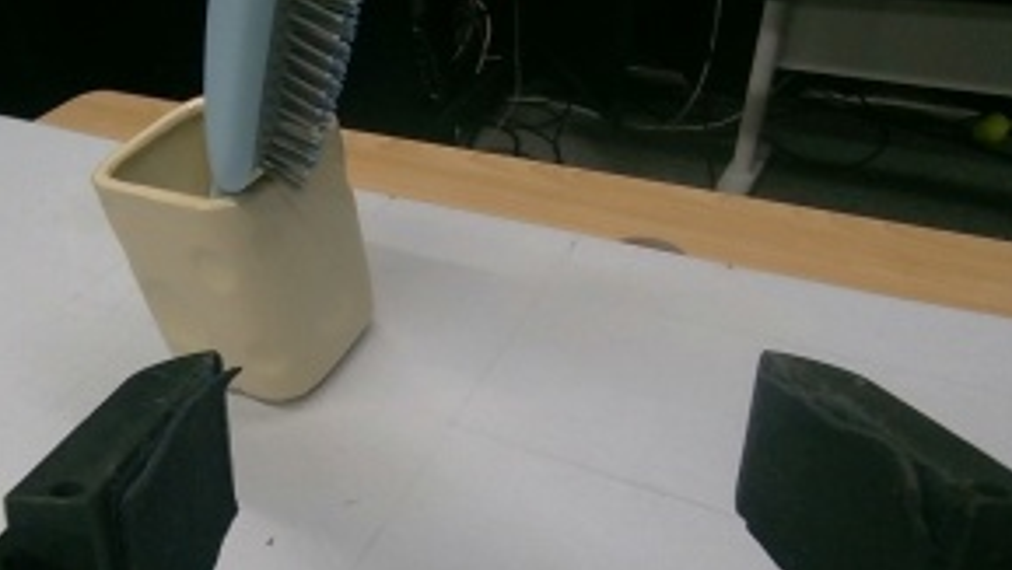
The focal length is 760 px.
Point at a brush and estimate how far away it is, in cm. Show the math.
Position in the image: (285, 5)
Endpoints: (203, 73), (340, 81)
Size in the image = √((340 - 203)² + (81 - 73)²) = 137 px
Actual size ≈ 4.2 cm
Distance from the camera = focal length × actual size / size in the image = 760 × 4.2 / 137 = 23.3 cm
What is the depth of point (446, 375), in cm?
34.6
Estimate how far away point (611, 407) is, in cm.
32.2
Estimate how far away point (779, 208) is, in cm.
44.6
